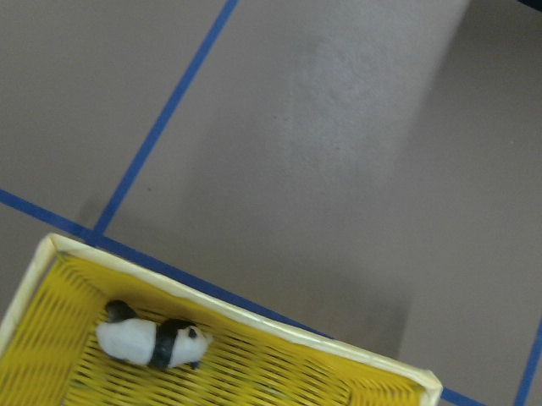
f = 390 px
How far does the camera sit from the spot at pixel (x=240, y=251)?
About 0.342 metres

How far into the scene is the spot at pixel (x=514, y=369), counting from the camera?
About 0.351 metres

The spot at pixel (x=341, y=199) and the spot at pixel (x=19, y=153): distance?
About 0.286 metres

How far is the spot at pixel (x=316, y=60) from where the picture was taken?
About 0.379 metres

